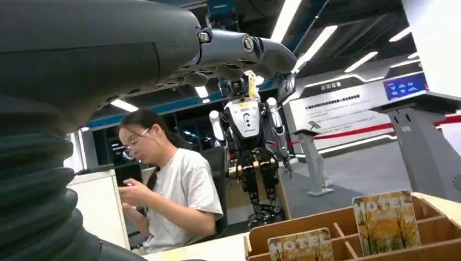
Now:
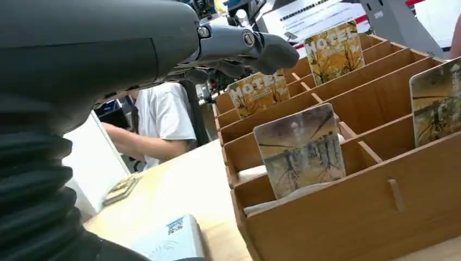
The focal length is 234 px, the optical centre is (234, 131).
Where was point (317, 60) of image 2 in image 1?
[365, 222]
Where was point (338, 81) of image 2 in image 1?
[391, 258]
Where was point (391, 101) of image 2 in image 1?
out of view
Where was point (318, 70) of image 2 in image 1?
[366, 233]
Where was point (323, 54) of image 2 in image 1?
[372, 217]
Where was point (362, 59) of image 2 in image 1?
[417, 232]
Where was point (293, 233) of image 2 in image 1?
out of view
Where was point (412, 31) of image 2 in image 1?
[440, 150]
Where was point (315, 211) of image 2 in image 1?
out of view
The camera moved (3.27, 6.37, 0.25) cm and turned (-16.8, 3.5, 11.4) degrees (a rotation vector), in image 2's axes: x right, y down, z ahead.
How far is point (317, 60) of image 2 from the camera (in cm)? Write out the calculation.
In image 1: (365, 222)
Lens distortion: small
Corrected for the turn = (365, 222) rotated by (16.8, -3.5, -11.4) degrees = (348, 125)
Shift in y = 125 - 60 = 65 px
Pixels from centre = 125 - 131 = -6 px
Depth = (focal length * move down - pixels from centre * move ahead) / shift = (234 * 6.37 - (-6) * 0.25) / 65 = (1490.58 - (-1.5)) / 65 = 1492.08 / 65 = 23.0 cm
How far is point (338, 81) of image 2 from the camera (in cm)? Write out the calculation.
In image 1: (391, 258)
Lens distortion: small
Corrected for the turn = (391, 258) rotated by (16.8, -3.5, -11.4) degrees = (372, 150)
Shift in y = 150 - 81 = 69 px
Pixels from centre = 150 - 131 = 19 px
Depth = (focal length * move down - pixels from centre * move ahead) / shift = (234 * 6.37 - 19 * 0.25) / 69 = (1490.58 - 4.75) / 69 = 1485.83 / 69 = 21.5 cm
